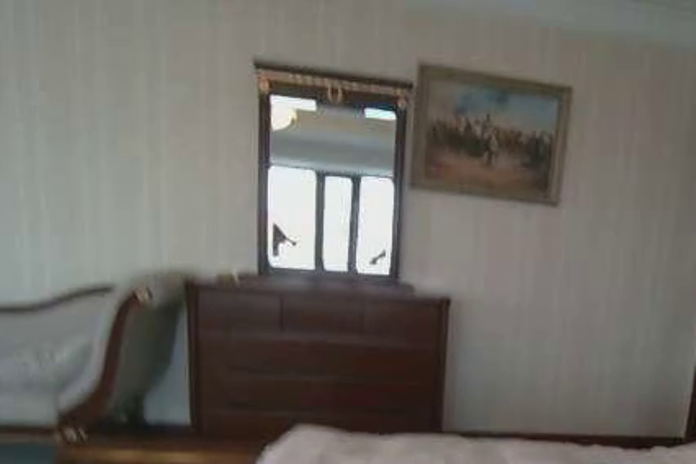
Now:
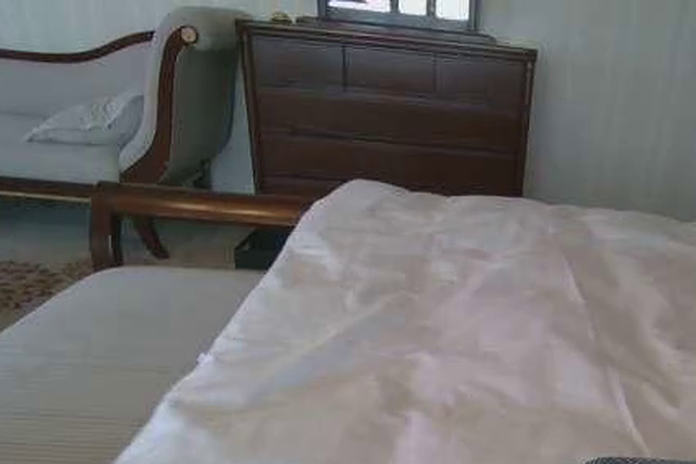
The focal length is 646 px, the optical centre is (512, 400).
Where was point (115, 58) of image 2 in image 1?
[63, 309]
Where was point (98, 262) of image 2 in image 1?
out of view
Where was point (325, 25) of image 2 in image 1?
[265, 283]
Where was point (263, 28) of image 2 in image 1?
[210, 288]
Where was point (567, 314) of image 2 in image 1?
out of view
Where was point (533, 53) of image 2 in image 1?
[447, 299]
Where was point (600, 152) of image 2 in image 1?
[509, 375]
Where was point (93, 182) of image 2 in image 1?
[30, 422]
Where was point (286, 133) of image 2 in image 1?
[224, 371]
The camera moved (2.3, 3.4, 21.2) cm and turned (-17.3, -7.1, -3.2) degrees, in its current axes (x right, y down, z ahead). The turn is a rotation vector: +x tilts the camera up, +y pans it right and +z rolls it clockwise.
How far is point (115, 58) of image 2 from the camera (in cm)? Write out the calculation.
In image 1: (63, 309)
Lens distortion: small
Corrected for the turn = (63, 309) rotated by (17.3, 7.1, 3.2) degrees = (148, 86)
Shift in x = 148 - 115 = 33 px
Pixels from centre = 148 - 512 = -364 px
Depth = (focal length * move right - pixels from centre * move ahead) / shift = (646 * 2.3 - (-364) * 21.2) / 33 = (1485.8 - (-7716.8)) / 33 = 9202.6 / 33 = 278.9 cm
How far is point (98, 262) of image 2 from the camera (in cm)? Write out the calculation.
In image 1: out of view, so can't triangulate
Depth ~ 135.1 cm
